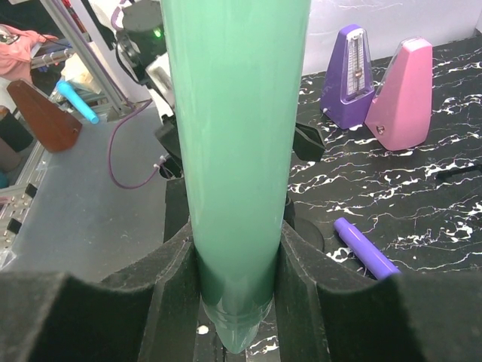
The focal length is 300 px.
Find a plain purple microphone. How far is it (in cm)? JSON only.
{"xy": [382, 268], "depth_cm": 44.6}
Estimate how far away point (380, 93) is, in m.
0.585
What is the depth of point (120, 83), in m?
0.877
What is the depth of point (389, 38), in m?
0.816
